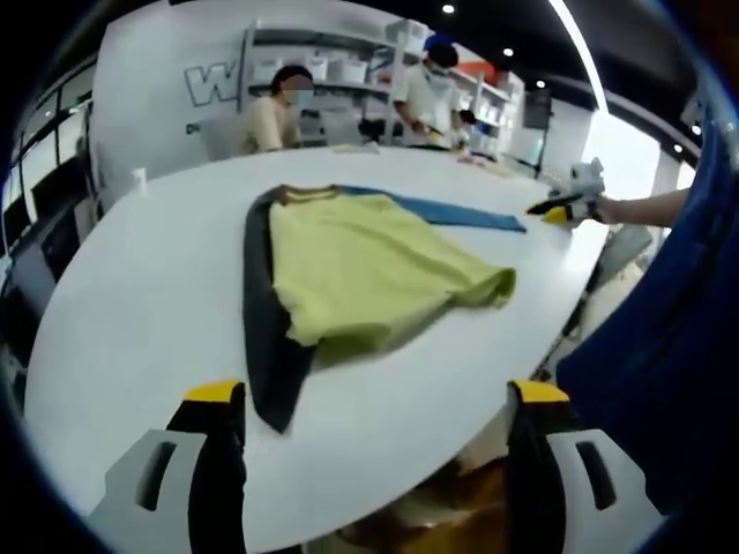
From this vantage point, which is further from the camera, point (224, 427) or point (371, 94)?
point (371, 94)

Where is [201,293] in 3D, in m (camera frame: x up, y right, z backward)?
(-0.020, -0.211, -0.244)

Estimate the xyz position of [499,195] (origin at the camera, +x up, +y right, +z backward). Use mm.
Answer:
(287, 436, -750)

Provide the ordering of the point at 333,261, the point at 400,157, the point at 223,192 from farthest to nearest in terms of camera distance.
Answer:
the point at 400,157
the point at 223,192
the point at 333,261

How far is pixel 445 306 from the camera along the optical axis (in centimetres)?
27.9

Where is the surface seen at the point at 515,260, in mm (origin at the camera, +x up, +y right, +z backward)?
(31, 254, -392)

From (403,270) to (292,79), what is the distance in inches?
57.04

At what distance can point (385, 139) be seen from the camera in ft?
7.73

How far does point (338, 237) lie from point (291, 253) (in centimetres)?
8.5

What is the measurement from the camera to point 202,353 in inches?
7.26

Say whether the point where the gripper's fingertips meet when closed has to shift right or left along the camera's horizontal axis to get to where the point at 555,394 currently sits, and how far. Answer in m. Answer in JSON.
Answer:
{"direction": "right", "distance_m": 0.084}

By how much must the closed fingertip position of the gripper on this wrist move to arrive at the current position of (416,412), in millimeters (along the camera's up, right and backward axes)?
(-58, 36, -50)

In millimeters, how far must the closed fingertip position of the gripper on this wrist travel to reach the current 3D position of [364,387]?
77

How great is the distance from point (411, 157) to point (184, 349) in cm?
118.3

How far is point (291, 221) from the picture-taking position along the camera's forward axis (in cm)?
36.3

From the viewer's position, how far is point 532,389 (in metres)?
0.09

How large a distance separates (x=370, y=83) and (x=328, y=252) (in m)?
2.65

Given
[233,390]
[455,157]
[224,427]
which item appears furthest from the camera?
[455,157]

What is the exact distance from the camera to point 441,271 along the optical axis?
30.9 cm

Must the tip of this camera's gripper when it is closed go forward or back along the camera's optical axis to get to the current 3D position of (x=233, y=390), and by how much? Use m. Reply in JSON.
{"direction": "back", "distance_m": 0.040}

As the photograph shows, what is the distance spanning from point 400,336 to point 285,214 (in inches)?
10.80

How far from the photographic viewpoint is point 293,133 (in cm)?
137.0

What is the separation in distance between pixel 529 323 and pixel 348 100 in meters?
3.12

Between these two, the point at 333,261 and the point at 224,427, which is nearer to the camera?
the point at 224,427

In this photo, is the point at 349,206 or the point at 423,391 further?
the point at 349,206

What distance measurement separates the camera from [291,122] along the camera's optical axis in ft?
4.24

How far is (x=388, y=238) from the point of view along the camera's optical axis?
360mm
